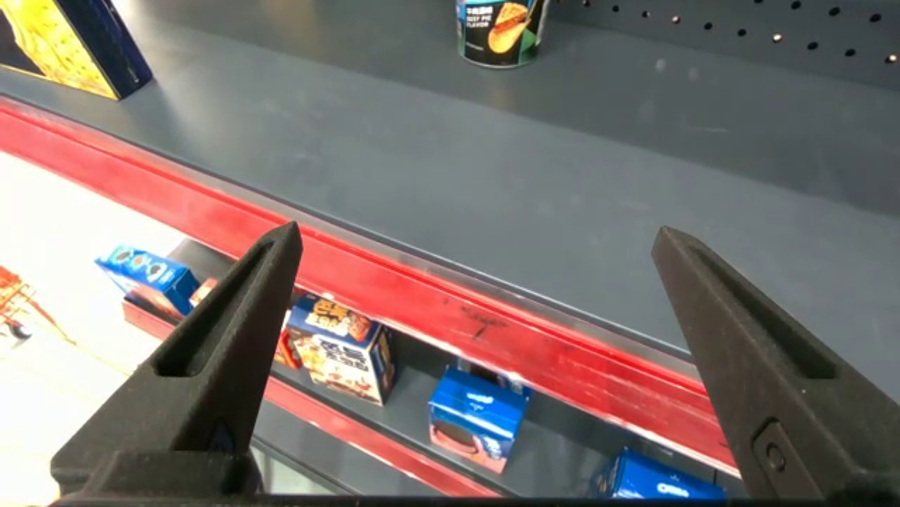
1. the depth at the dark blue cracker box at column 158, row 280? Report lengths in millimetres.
618 millimetres
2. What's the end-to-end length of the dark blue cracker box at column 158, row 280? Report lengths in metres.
0.134 metres
